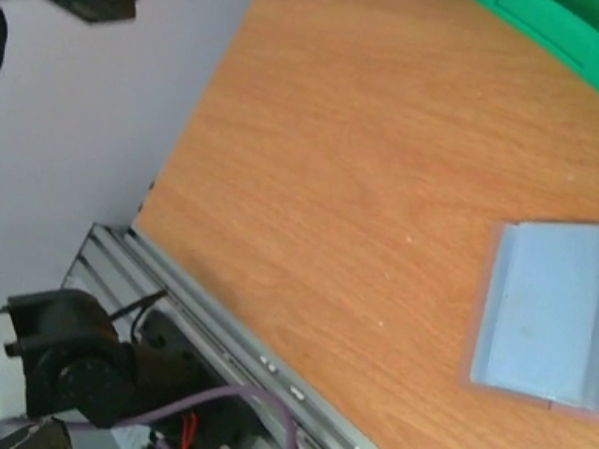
Judging by eye, pixel 380,391 is 38.7 centimetres from the camera.
In this photo, of pixel 301,275 and pixel 54,59, the more distant one is pixel 54,59.
Straight-line distance, pixel 301,275 to pixel 352,218: 6.1 centimetres.
Weighing pixel 352,218 against pixel 47,215 for camera distance, the nearer is pixel 352,218.
Looking through the camera, pixel 564,241 is about 32.2 centimetres away.
The segment joining pixel 47,215 and pixel 564,241 has a length of 59.3 centimetres.
Measured from the camera, pixel 263,301 is 49.8 centimetres away.
